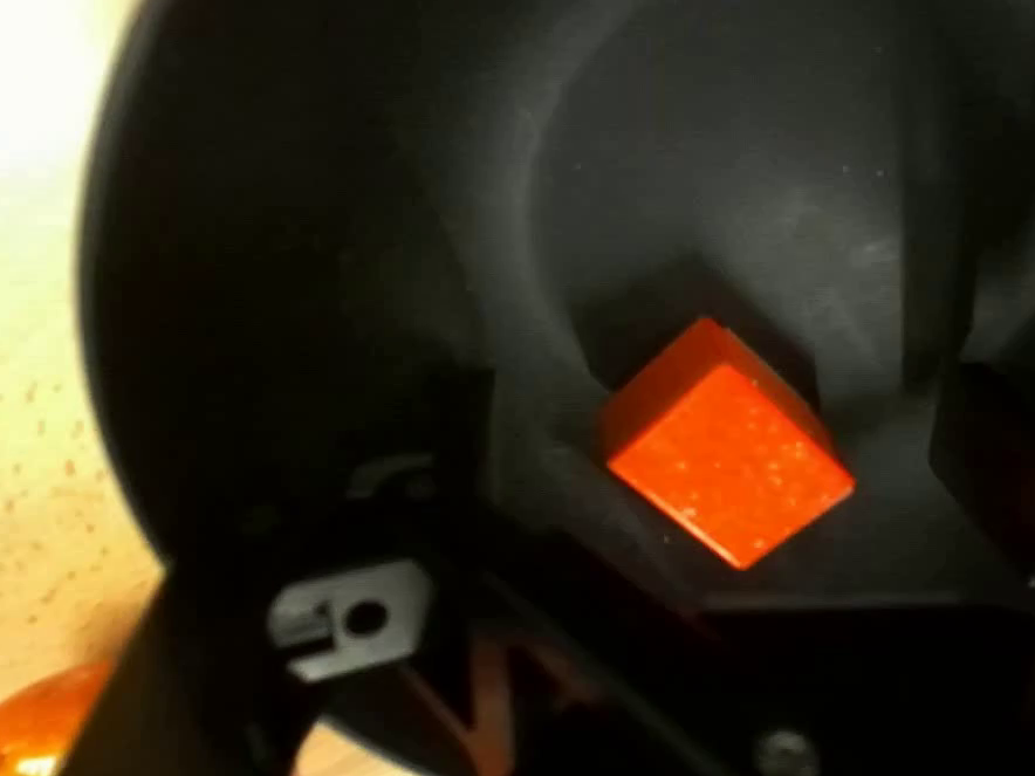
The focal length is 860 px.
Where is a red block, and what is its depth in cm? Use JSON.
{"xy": [717, 443], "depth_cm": 14.2}
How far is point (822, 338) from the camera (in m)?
0.159
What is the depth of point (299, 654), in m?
0.101
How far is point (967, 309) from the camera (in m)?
0.156
